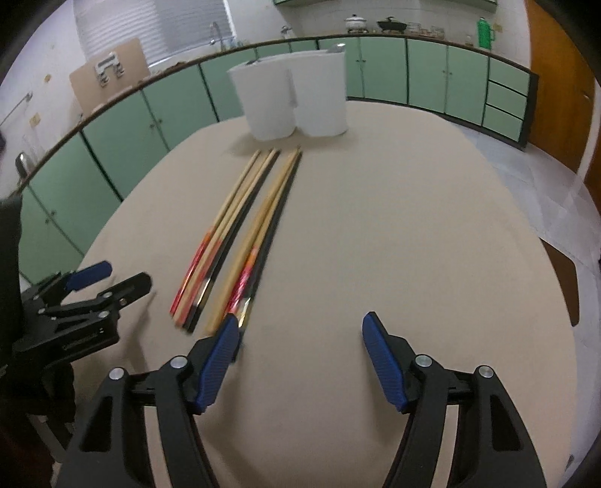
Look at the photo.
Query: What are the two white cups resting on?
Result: The beige tabletop
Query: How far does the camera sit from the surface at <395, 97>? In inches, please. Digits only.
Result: 65.6
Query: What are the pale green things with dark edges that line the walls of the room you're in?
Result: They are kitchen cabinets.
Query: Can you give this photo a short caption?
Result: Gripper over sticks on a table
